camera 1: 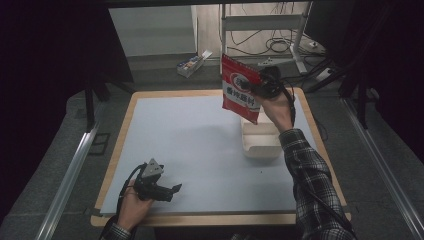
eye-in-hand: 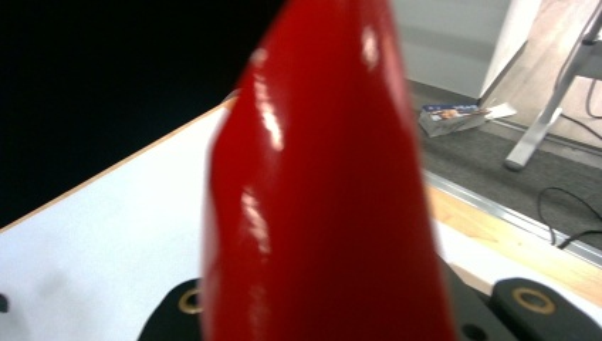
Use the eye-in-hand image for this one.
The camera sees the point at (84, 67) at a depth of 61.4 cm.
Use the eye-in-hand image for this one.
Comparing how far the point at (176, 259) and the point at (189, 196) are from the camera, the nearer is the point at (176, 259).
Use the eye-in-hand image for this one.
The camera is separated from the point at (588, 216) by 99.0 cm.
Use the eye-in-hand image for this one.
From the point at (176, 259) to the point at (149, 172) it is 17.3 cm.
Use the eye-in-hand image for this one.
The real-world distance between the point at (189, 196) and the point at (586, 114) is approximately 165.0 cm.
